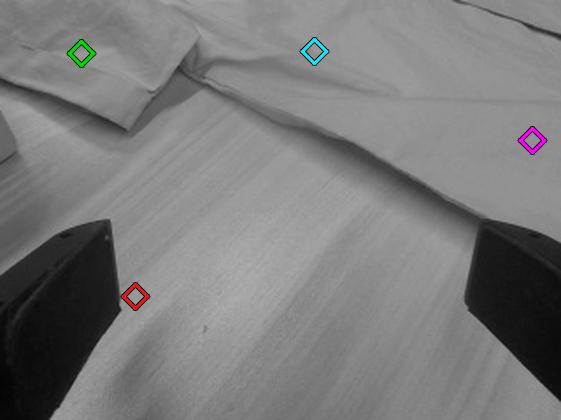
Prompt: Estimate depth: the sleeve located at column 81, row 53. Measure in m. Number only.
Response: 0.159

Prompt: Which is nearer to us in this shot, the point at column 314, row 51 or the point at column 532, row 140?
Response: point at column 532, row 140

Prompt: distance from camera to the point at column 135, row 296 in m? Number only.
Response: 0.121

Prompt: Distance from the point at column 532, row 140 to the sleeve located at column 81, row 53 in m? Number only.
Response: 0.200

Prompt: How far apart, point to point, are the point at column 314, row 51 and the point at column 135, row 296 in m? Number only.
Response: 0.152

